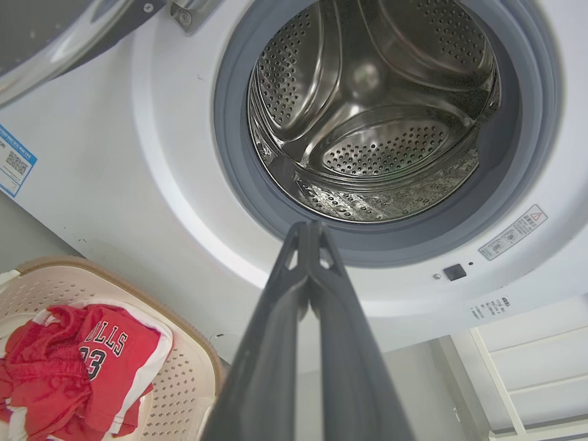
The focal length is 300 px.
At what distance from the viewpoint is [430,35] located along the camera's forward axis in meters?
0.54

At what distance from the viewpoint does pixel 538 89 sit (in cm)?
24.5

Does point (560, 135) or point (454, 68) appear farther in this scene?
point (454, 68)

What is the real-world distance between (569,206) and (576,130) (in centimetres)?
8.6

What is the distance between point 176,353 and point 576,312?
200.2 cm

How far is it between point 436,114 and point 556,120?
40.9 cm

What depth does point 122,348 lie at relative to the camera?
0.38 m

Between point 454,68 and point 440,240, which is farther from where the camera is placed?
point 454,68

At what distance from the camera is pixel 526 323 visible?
158.6 cm

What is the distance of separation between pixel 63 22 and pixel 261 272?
1.201ft

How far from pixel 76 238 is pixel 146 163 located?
0.21 m

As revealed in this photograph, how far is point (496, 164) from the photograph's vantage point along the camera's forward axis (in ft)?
1.07

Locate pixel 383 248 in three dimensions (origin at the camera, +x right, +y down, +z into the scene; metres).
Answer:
(0.117, 0.038, 0.395)

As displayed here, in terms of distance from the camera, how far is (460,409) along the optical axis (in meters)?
1.46

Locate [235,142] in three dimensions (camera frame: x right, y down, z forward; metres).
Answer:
(-0.066, -0.088, 0.346)

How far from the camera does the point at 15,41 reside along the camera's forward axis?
0.13 metres

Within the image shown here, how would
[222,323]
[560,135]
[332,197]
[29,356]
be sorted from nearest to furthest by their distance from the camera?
[560,135] → [29,356] → [222,323] → [332,197]

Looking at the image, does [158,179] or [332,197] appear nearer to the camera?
[158,179]

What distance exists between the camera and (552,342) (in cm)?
156.3

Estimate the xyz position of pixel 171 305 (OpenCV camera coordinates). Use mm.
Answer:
(-204, 142, 522)

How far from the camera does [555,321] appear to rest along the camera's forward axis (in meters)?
1.54

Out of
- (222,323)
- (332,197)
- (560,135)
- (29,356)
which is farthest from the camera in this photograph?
(332,197)

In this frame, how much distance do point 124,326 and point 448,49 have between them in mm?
700
